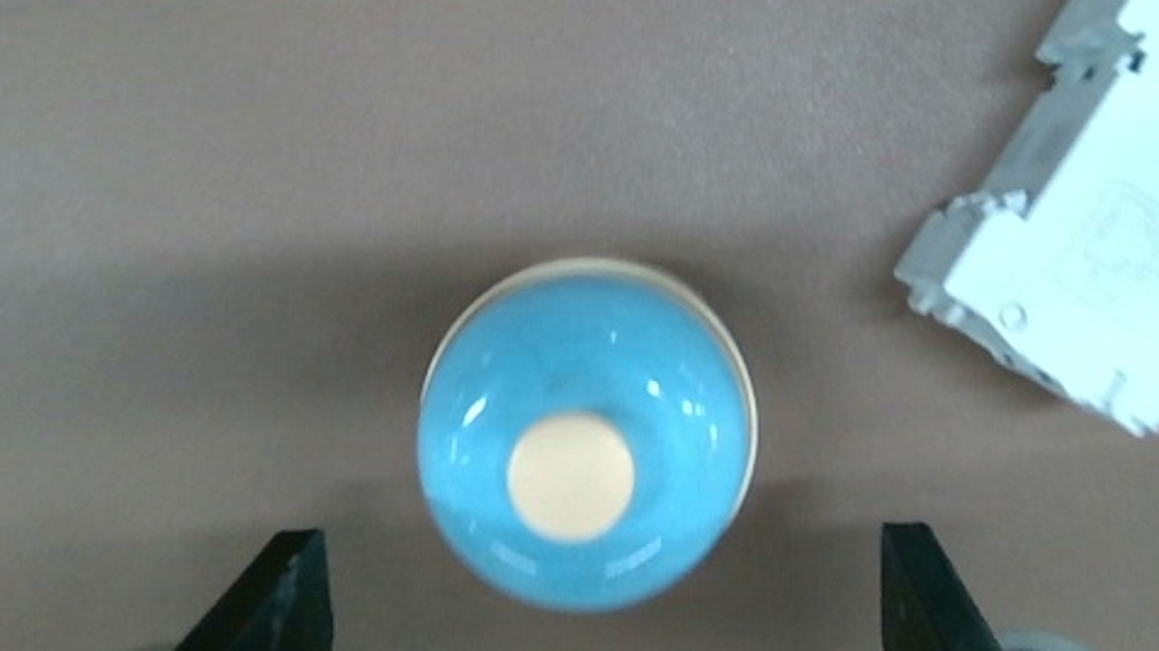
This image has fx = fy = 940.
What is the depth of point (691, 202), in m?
0.187
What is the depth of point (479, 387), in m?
0.149
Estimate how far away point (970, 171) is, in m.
0.187
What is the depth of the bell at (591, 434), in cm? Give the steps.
True size ≈ 5.6 cm
Opposite edges: (419, 434), (754, 434)
Apparent size = 754 − 419 = 335 px
Distance from the camera = focal length × true size / apparent size = 940 × 5.6 / 335 = 15.7 cm
